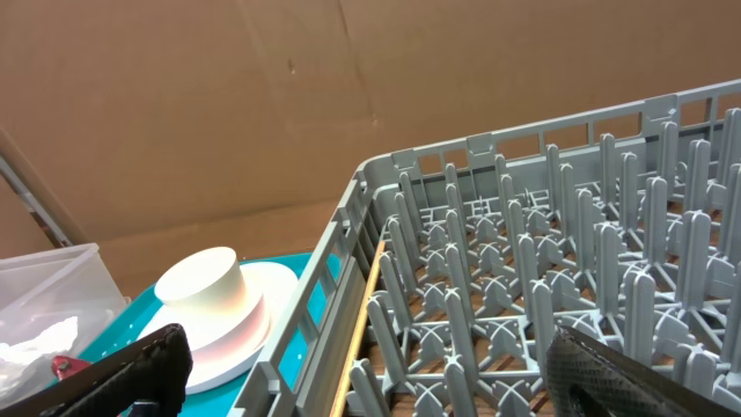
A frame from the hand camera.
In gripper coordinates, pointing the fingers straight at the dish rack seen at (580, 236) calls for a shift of 7.2 inches to the right and 3.4 inches down.
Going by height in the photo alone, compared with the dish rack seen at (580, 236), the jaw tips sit lower.
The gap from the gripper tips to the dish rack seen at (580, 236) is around 11.5 inches.
